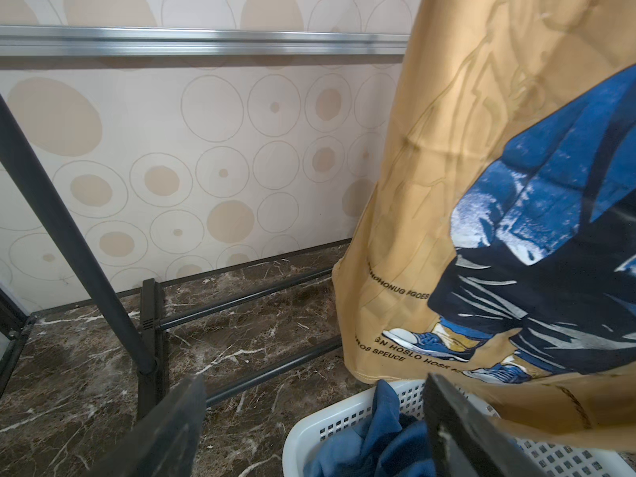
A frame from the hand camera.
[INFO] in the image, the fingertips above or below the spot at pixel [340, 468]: above
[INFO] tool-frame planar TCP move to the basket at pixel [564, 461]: right: 30.6 cm, then down: 28.5 cm
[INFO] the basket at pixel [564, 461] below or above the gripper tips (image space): below
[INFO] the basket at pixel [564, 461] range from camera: 32.4 cm
